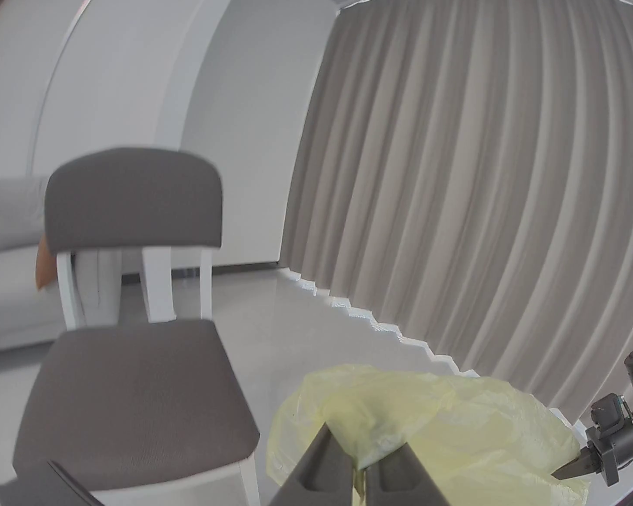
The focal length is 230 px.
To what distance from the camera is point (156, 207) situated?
1.375 feet

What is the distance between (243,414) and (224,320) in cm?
110.1

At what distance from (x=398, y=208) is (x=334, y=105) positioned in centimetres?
111.7

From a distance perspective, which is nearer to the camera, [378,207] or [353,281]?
[378,207]

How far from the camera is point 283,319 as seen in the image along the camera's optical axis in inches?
55.03

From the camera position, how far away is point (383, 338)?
4.374 feet

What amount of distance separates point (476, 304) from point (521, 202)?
0.601m

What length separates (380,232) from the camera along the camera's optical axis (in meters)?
1.503

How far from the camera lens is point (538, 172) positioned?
766mm

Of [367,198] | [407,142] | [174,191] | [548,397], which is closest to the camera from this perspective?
[174,191]

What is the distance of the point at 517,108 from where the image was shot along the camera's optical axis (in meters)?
0.816

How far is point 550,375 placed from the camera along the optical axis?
66.2 cm

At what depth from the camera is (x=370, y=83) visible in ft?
4.971

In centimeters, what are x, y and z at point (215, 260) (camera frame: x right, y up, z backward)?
(-84.6, -4.5, -185.2)

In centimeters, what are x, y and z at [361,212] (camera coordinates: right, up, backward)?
(32.1, 30.0, -162.3)

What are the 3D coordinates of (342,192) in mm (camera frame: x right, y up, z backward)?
(192, 464, -1703)

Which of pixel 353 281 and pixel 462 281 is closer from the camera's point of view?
pixel 462 281

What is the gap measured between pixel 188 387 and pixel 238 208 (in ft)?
5.765

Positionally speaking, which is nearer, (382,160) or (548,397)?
(548,397)

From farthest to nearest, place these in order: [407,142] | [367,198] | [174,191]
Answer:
[367,198] > [407,142] > [174,191]

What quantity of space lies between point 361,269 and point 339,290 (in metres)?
0.291

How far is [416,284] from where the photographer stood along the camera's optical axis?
128.9cm

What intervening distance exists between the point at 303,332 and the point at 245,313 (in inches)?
16.06
